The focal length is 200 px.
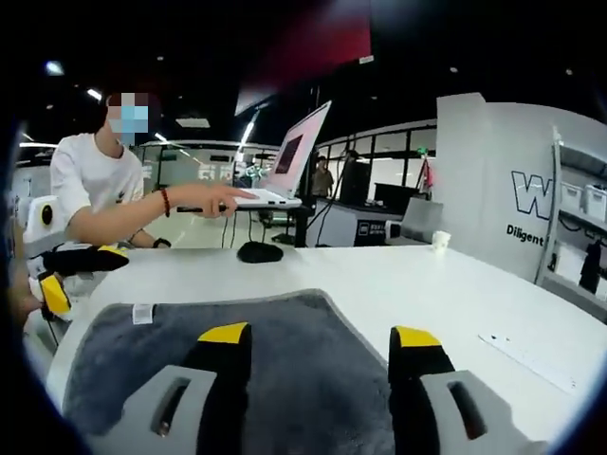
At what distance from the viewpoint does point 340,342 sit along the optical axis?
203mm

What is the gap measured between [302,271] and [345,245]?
196.1 cm

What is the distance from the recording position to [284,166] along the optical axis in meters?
0.551

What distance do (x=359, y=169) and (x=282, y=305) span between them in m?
2.601

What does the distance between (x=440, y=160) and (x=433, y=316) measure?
8.587 feet

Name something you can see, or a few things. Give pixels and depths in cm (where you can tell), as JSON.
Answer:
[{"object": "thin white strip", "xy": [526, 360]}, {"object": "paper cup", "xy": [439, 241], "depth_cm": 66.1}, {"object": "black mouse", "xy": [259, 251], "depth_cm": 41.9}, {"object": "tag", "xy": [142, 313]}, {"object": "towel", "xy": [285, 365], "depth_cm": 16.3}]

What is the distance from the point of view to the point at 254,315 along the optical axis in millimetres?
232

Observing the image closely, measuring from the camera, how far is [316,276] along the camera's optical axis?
38.3 cm

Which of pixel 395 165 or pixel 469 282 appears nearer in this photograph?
pixel 469 282

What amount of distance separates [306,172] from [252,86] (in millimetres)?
392

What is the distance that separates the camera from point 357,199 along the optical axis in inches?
105.31

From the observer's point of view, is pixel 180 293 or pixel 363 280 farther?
pixel 363 280

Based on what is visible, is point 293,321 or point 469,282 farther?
point 469,282

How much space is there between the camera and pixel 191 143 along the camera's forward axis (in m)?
4.519

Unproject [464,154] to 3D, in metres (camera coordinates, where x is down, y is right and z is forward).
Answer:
(-1.025, 1.869, 1.809)

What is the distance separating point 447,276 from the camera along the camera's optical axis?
0.450 meters

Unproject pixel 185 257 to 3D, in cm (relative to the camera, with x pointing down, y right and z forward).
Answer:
(4.3, -27.7, 36.9)

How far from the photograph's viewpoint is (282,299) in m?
0.280
